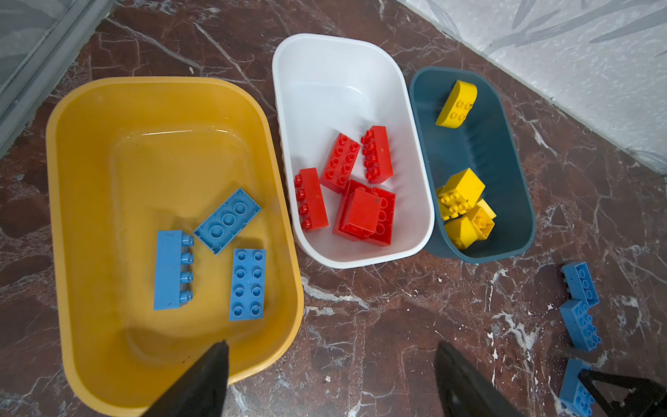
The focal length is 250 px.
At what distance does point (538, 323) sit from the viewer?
0.395 metres

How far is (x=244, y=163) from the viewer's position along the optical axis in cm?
29.2

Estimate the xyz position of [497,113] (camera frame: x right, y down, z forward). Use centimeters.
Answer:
(24.3, -13.0, 37.9)

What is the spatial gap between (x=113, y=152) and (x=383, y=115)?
31.0 cm

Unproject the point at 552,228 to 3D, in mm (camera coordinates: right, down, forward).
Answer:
(390, 34, 455)

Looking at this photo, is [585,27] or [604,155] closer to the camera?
[585,27]

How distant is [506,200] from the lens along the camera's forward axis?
0.375m

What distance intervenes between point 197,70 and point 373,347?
371 millimetres

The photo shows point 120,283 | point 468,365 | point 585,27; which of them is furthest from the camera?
point 585,27

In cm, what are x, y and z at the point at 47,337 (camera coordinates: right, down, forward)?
(-24.1, 10.1, 20.9)

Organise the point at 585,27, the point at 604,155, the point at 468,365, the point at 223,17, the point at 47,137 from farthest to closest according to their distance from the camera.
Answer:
1. the point at 604,155
2. the point at 585,27
3. the point at 223,17
4. the point at 47,137
5. the point at 468,365

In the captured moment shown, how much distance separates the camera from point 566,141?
0.530 m

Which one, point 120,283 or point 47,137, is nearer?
point 47,137

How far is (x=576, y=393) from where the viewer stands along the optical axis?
1.181 ft

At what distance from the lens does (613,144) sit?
1.957 feet

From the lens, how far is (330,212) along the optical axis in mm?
317

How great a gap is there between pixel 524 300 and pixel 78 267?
0.536 meters

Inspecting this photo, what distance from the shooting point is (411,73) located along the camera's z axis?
0.422m

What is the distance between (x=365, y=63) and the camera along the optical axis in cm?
32.8

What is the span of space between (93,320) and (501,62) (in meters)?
0.731

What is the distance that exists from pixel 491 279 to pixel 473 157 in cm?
18.0

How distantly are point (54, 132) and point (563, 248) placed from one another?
2.240ft

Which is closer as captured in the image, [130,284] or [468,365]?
[468,365]
